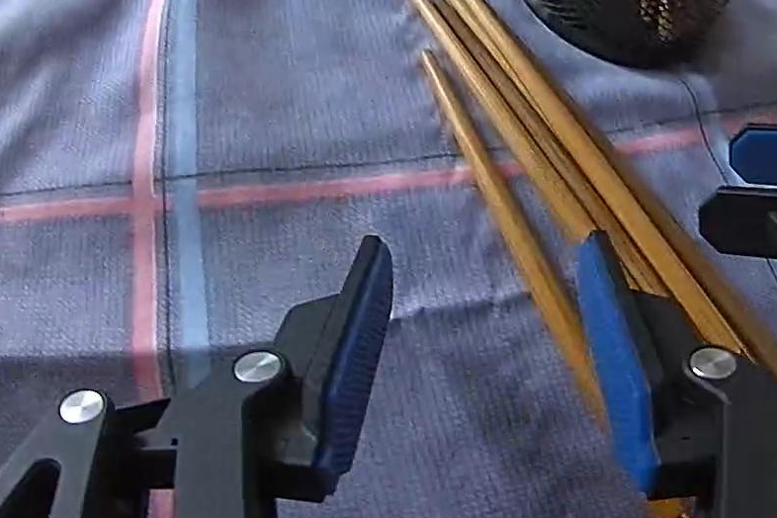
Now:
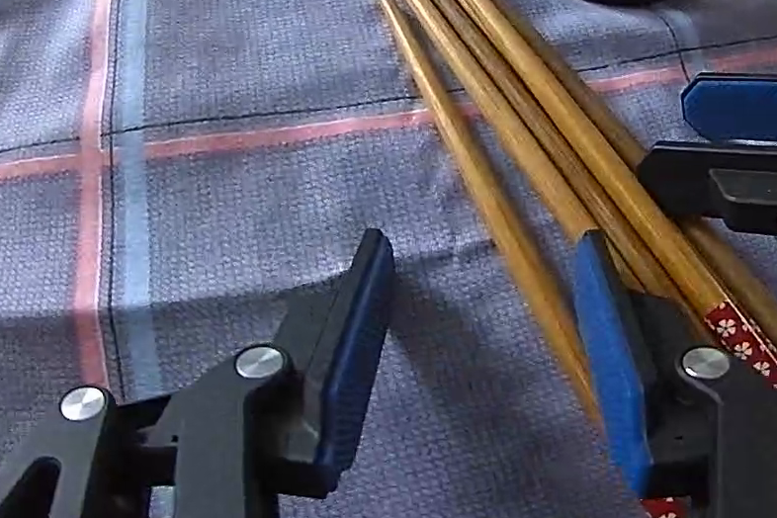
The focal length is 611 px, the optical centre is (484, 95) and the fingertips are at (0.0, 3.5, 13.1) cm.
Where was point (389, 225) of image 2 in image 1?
[434, 276]
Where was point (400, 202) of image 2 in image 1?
[445, 255]
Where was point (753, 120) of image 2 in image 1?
out of view
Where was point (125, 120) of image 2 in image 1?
[177, 166]
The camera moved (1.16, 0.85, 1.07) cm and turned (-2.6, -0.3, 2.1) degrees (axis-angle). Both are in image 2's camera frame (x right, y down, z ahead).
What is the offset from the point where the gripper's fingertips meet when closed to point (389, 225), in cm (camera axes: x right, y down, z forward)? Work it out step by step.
In image 1: (434, 276)
Lens distortion: small
Corrected for the turn = (434, 276) rotated by (2.6, 0.3, -2.1) degrees = (444, 248)
Shift in x = 444 - 389 = 55 px
Pixels from centre = 444 - 484 = -40 px
Depth = (focal length * move right - pixels from centre * move ahead) / shift = (611 * 1.16 - (-40) * 1.07) / 55 = (708.76 - (-42.8)) / 55 = 751.56 / 55 = 13.7 cm
Right of the camera = (x - centre x) * depth / focal length = (389 - 484) * 13.7 / 611 = -2.1 cm
Down from the camera = (y - centre y) * depth / focal length = (225 - 95) * 13.7 / 611 = 2.9 cm
Offset = (right, down, depth) - fingertips = (-2.1, 2.9, 13.7) - (0.0, 3.5, 13.1) = (-2.1, -0.6, 0.6) cm
Would the fingertips close on that exact spot? maybe
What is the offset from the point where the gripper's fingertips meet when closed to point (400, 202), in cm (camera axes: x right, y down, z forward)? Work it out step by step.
In image 1: (445, 255)
Lens distortion: small
Corrected for the turn = (445, 255) rotated by (2.6, 0.3, -2.1) degrees = (454, 227)
Shift in x = 454 - 400 = 54 px
Pixels from centre = 454 - 484 = -30 px
Depth = (focal length * move right - pixels from centre * move ahead) / shift = (611 * 1.16 - (-30) * 1.07) / 54 = (708.76 - (-32.1)) / 54 = 740.86 / 54 = 13.7 cm
Right of the camera = (x - centre x) * depth / focal length = (400 - 484) * 13.7 / 611 = -1.9 cm
Down from the camera = (y - centre y) * depth / focal length = (202 - 95) * 13.7 / 611 = 2.4 cm
Offset = (right, down, depth) - fingertips = (-1.9, 2.4, 13.7) - (0.0, 3.5, 13.1) = (-1.9, -1.1, 0.6) cm
Would the fingertips close on that exact spot? maybe
